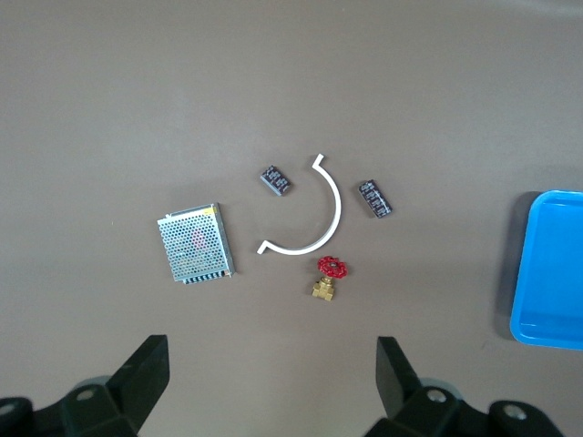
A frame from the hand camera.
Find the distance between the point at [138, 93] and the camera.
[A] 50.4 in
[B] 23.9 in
B
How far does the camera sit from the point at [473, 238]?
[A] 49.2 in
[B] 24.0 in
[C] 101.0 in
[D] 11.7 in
B
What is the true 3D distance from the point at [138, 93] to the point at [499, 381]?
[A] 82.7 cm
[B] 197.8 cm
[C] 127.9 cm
A
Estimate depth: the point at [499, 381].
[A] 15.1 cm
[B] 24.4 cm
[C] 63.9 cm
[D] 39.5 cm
C
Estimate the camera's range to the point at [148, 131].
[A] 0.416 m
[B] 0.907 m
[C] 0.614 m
C
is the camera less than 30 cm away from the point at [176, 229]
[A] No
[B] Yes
A
